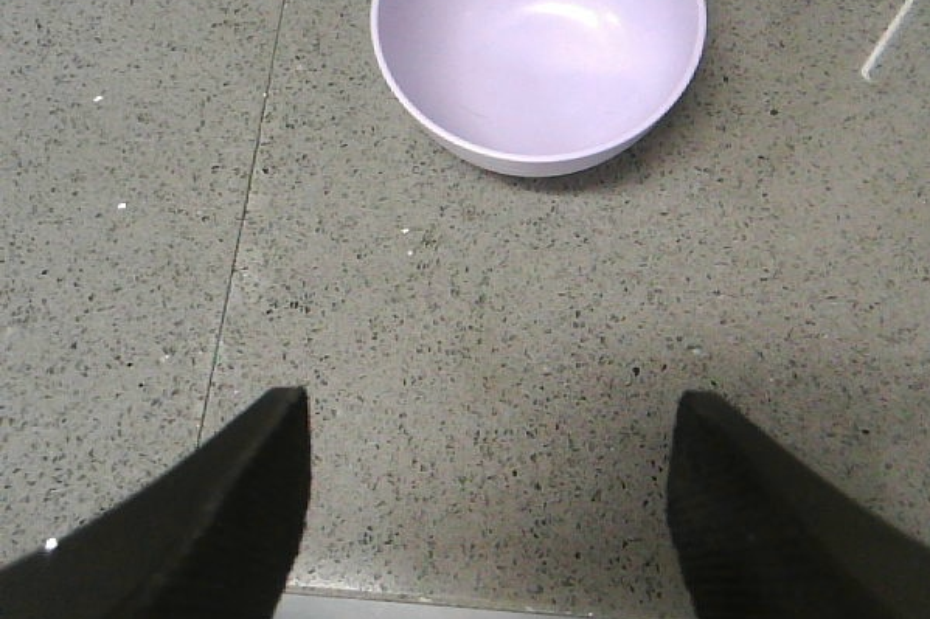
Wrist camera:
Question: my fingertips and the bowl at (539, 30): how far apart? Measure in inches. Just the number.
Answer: 10.9

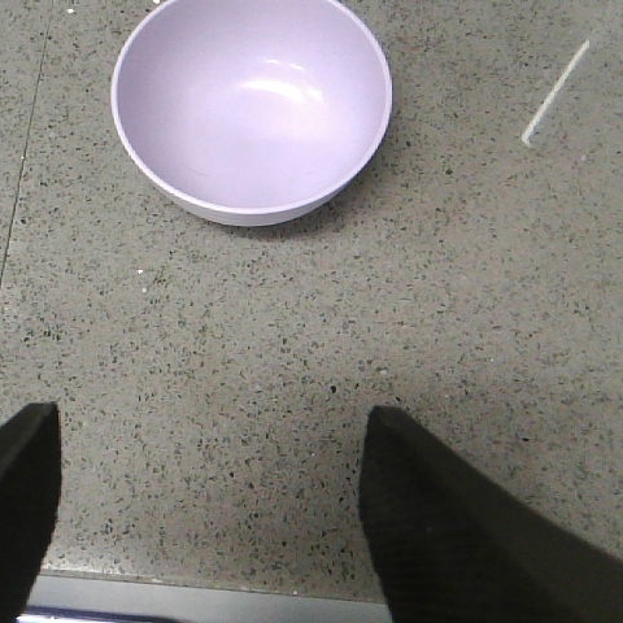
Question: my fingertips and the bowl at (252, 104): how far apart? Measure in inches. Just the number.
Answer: 10.8

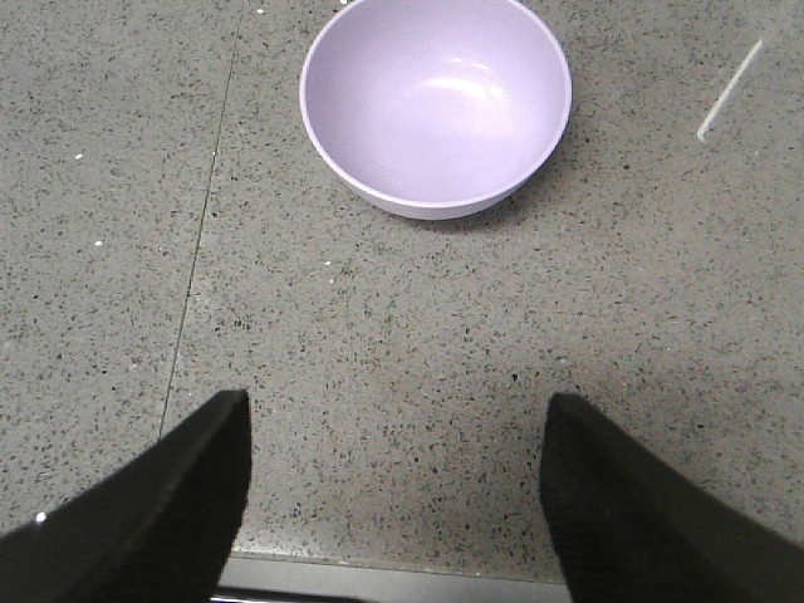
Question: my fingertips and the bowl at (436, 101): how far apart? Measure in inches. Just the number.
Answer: 10.9

